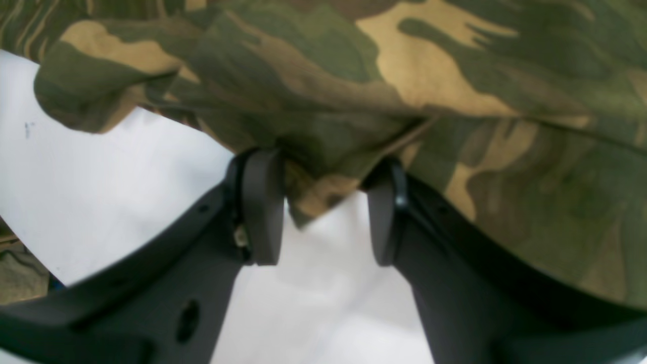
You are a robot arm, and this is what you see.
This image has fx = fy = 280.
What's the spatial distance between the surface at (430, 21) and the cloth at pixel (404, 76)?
~0.8 inches
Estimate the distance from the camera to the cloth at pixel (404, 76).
~3.6 inches
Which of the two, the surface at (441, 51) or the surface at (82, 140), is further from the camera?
the surface at (82, 140)
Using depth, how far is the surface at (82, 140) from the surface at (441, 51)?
~9.9 inches
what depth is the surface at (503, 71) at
~3.5 inches
